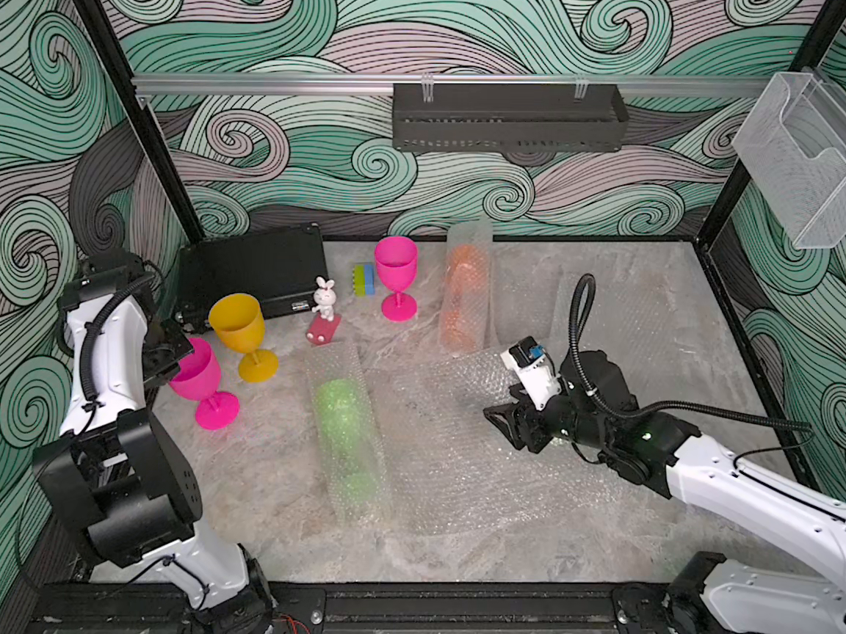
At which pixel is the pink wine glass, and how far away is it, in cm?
(397, 263), 97.0 cm
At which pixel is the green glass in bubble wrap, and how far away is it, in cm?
(355, 452), 82.1 cm
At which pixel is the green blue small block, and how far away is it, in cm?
(362, 277), 114.0 cm
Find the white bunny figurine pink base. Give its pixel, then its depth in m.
(322, 328), 1.069 m
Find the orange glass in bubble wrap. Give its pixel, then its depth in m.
(465, 307), 1.001 m
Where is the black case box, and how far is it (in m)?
(286, 270), 1.184 m
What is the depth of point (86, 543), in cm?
44.4
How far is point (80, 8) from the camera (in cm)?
85.5
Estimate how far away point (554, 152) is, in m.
1.114
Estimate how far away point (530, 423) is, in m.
0.708
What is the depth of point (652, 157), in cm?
111.6
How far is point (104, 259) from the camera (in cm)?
67.5
